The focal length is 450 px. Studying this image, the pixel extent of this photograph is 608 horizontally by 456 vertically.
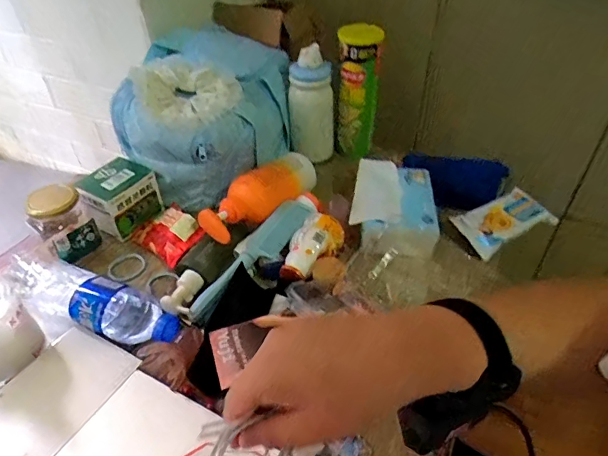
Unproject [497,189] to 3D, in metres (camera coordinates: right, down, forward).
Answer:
(0.301, -0.060, 0.694)

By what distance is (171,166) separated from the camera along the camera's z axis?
0.641 metres

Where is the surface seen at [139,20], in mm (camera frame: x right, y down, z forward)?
(-262, -331, 712)

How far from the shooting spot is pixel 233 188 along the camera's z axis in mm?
618

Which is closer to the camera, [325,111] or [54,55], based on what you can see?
[325,111]

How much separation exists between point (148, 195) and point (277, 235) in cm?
20.9

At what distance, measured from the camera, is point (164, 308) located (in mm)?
533

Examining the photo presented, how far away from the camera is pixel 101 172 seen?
64.7 centimetres

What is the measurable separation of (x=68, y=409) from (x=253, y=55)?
56.0cm

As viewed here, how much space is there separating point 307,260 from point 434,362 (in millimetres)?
288

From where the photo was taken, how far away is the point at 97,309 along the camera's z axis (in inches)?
19.22

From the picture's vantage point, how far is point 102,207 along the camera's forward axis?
0.612 meters

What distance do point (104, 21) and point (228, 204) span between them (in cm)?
41.9

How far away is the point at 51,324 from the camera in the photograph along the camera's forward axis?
551 millimetres

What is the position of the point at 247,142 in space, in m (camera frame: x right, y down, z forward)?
(-0.082, -0.123, 0.642)

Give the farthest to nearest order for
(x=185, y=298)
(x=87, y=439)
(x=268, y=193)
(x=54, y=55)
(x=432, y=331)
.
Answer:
(x=54, y=55)
(x=268, y=193)
(x=185, y=298)
(x=87, y=439)
(x=432, y=331)

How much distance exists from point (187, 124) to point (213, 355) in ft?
0.991

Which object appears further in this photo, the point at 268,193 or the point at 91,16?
the point at 91,16

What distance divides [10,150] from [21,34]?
389mm

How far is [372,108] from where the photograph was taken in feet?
2.411

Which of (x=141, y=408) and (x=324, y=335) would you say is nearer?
(x=324, y=335)

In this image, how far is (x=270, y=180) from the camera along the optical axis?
0.635 metres

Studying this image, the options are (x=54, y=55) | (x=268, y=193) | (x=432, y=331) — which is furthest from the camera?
(x=54, y=55)
